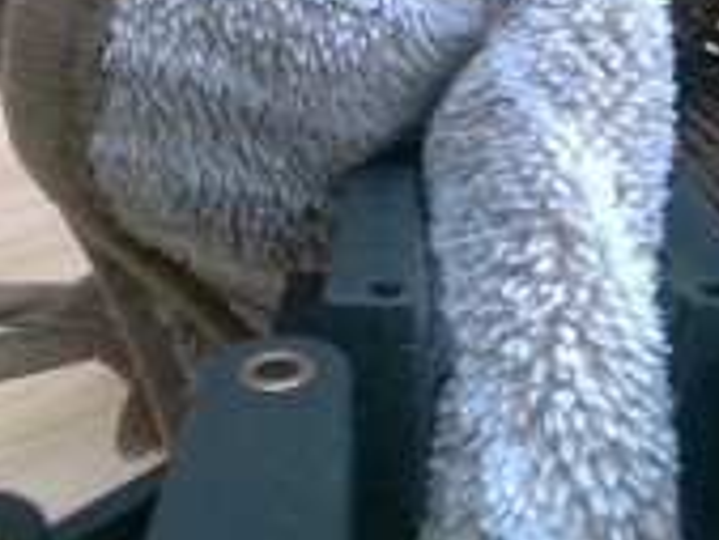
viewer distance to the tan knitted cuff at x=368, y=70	91 mm
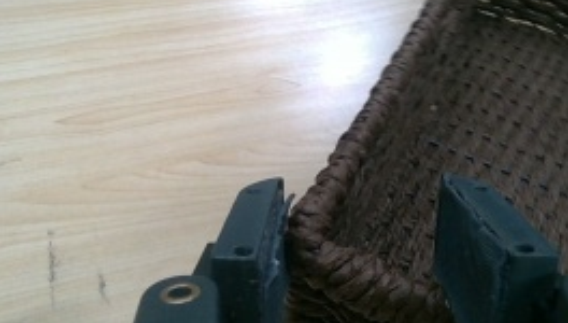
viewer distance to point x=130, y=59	335 mm
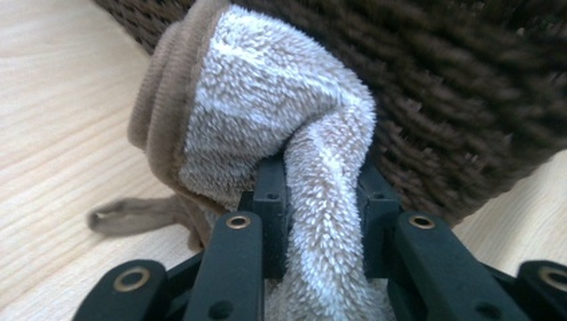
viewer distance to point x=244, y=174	98 mm
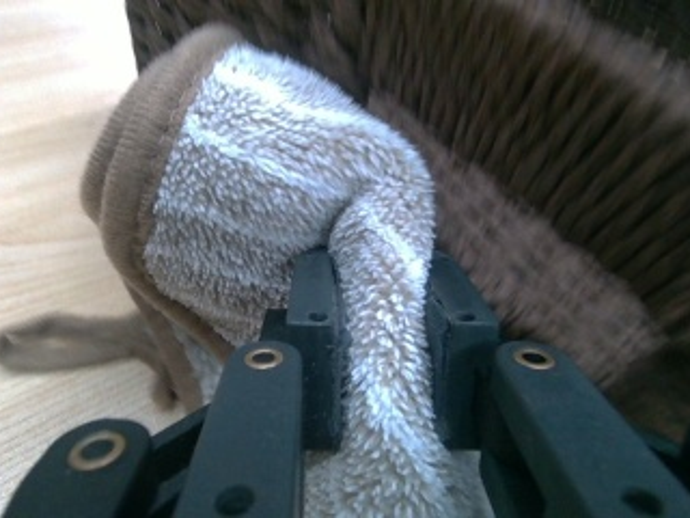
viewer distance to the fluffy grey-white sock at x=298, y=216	94 mm
